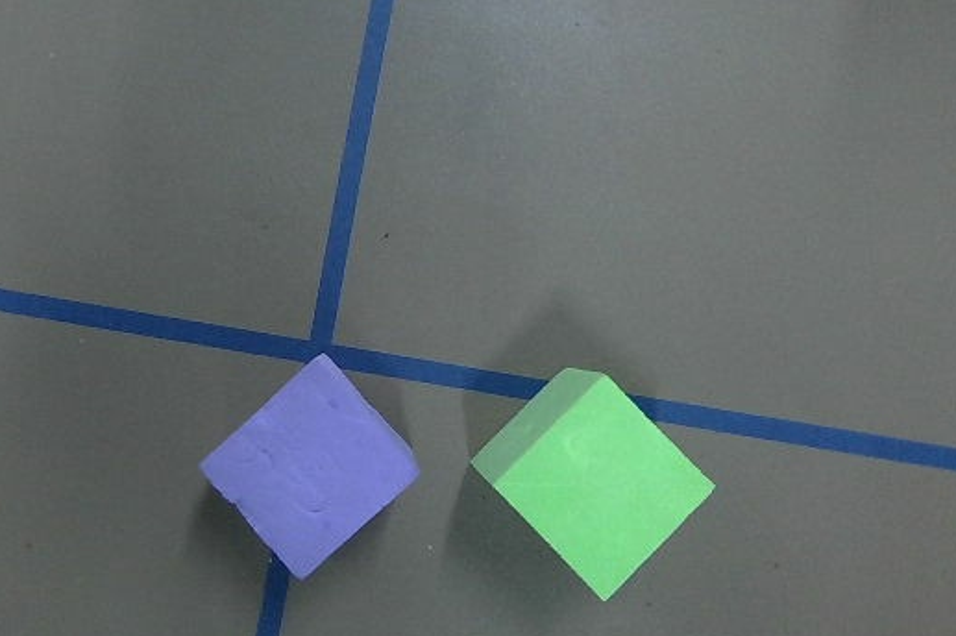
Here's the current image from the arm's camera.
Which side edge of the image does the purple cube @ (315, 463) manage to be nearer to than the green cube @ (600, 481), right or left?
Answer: left
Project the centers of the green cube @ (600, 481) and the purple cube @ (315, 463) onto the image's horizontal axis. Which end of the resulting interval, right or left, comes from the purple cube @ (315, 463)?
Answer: left
